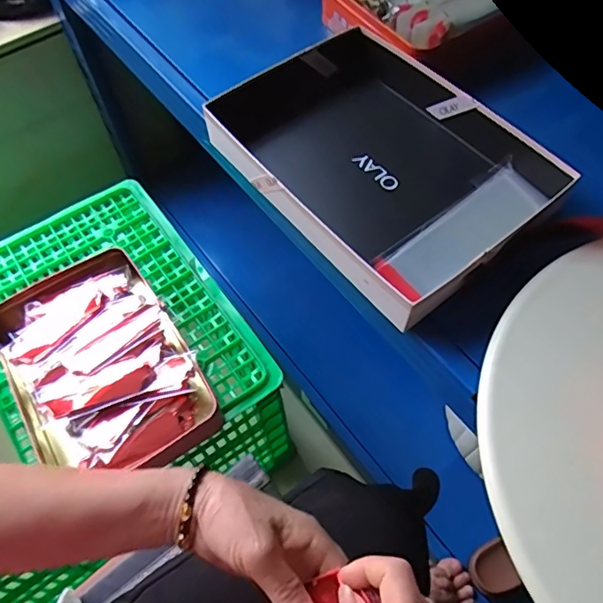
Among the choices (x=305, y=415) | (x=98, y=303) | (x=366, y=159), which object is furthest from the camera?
(x=305, y=415)

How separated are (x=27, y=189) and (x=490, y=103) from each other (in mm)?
1048

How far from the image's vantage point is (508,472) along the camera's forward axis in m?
0.381

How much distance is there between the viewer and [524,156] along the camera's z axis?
20.53 inches

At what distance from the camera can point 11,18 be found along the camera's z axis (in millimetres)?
947

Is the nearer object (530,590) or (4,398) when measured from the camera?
(530,590)

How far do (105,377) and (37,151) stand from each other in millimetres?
720

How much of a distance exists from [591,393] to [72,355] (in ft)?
1.911

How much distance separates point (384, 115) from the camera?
0.591 m

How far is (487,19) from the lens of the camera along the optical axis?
0.575m

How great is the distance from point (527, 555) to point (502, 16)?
0.541 m

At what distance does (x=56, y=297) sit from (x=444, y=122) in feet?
1.827

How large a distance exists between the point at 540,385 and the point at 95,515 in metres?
0.335

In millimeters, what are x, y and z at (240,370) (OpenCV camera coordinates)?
(-82, 94, 701)

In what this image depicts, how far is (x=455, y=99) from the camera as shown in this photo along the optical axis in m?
0.544

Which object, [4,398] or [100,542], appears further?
[4,398]

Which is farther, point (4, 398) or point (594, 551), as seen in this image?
point (4, 398)

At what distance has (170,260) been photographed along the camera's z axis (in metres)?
0.789

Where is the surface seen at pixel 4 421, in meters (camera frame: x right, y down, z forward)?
(-0.398, 0.161, 0.694)

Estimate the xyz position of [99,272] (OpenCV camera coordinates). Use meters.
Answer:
(-0.287, -0.041, 0.734)

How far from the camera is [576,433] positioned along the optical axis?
0.389m

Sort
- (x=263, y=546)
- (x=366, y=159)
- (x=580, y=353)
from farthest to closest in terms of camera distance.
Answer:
(x=366, y=159) > (x=580, y=353) > (x=263, y=546)

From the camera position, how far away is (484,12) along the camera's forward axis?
580mm
